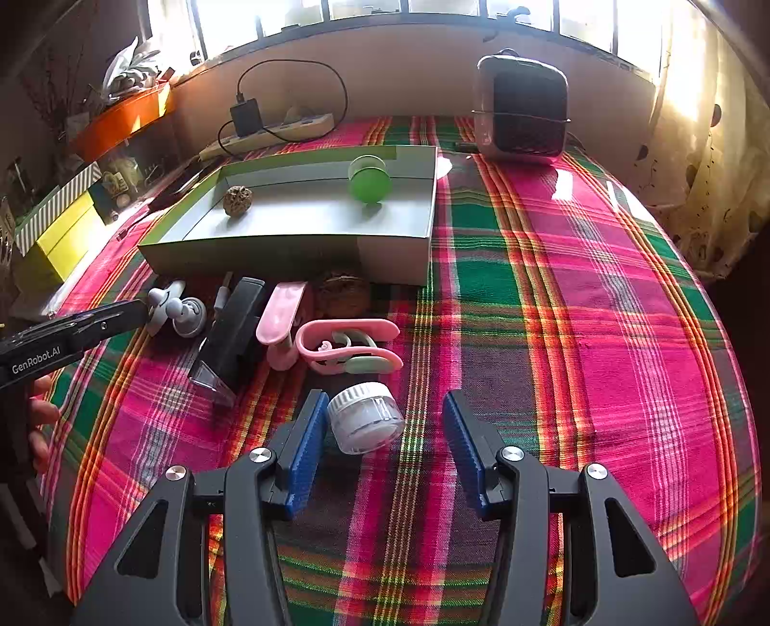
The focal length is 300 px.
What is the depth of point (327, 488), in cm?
10.7
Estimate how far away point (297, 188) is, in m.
0.265
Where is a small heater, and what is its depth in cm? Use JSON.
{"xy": [521, 109], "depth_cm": 22.7}
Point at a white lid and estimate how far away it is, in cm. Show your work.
Pixel: (361, 393)
Endpoints: (329, 402), (388, 388)
Span in the image = √((388 - 329)² + (402 - 388)²) = 61 px
Real span ≈ 2.3 cm
Depth = focal length × real span / span in the image = 300 × 2.3 / 61 = 11.3 cm
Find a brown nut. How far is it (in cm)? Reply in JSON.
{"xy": [341, 293], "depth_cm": 14.6}
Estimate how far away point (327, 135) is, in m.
0.400
